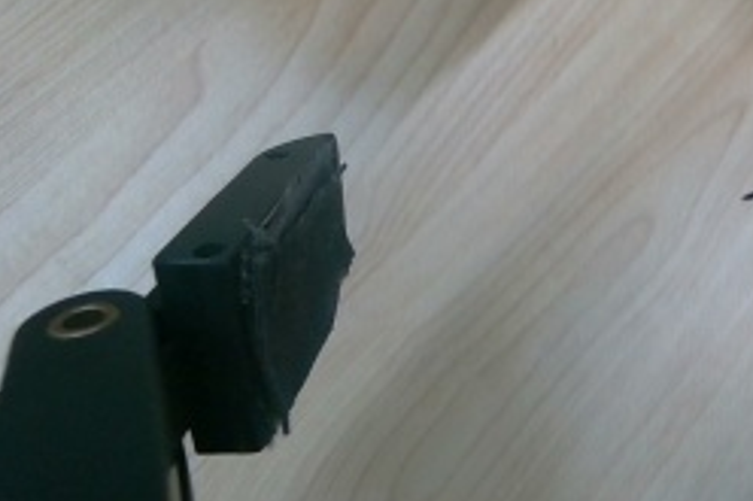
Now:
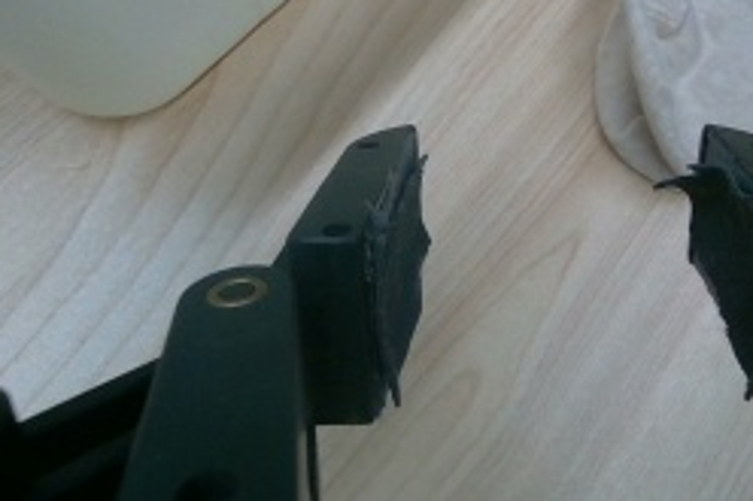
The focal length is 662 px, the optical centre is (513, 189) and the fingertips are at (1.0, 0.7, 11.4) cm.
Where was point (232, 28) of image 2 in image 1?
out of view
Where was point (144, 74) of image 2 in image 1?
out of view
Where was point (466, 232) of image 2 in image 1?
[640, 91]
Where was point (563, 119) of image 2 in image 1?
out of view
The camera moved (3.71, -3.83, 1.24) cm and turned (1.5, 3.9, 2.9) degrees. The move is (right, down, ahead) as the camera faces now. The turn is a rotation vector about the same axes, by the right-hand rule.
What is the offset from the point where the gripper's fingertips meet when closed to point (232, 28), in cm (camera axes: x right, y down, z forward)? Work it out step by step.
In image 1: out of view, so can't triangulate
Depth by eye ≈ 18.7 cm
Right of the camera = (x - centre x) × depth / focal length = (232 - 513) × 18.7 / 662 = -7.9 cm
Down from the camera = (y - centre y) × depth / focal length = (28 - 189) × 18.7 / 662 = -4.5 cm
Offset = (right, down, depth) - fingertips = (-7.9, -4.5, 18.7) - (1.0, 0.7, 11.4) = (-8.9, -5.2, 7.3) cm
Between the fingers? no
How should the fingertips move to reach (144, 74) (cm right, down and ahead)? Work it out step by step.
In image 1: out of view, so can't triangulate
Depth by eye ≈ 17.0 cm
Right of the camera = (x - centre x) × depth / focal length = (144 - 513) × 17.0 / 662 = -9.5 cm
Down from the camera = (y - centre y) × depth / focal length = (74 - 189) × 17.0 / 662 = -3.0 cm
Offset = (right, down, depth) - fingertips = (-9.5, -3.0, 17.0) - (1.0, 0.7, 11.4) = (-10.5, -3.7, 5.6) cm
Between the fingers? no
